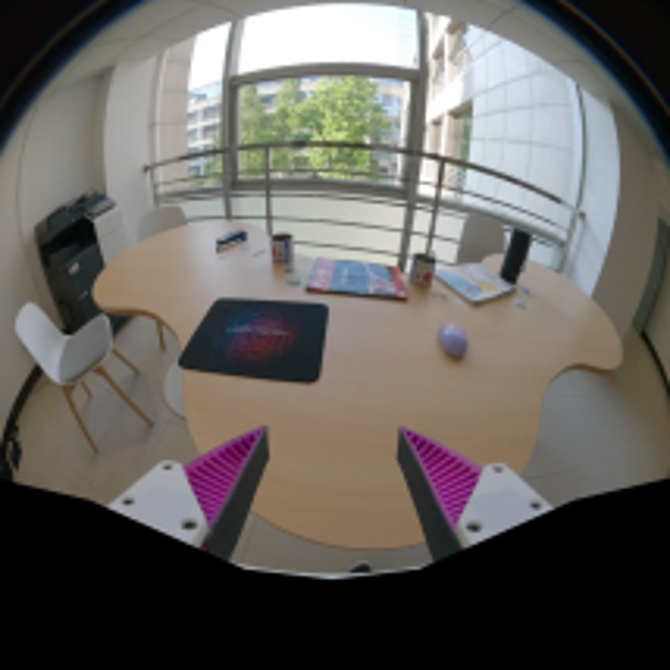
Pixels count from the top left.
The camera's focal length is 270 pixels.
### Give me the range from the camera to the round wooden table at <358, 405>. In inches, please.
17.9 inches

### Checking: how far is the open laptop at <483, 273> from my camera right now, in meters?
0.874 meters

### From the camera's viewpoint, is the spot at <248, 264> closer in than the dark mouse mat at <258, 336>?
no

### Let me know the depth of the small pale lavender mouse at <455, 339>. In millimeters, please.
555 millimeters

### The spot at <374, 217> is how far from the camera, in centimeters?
197.8 centimeters

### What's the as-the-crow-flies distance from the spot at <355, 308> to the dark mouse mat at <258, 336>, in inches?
9.7 inches

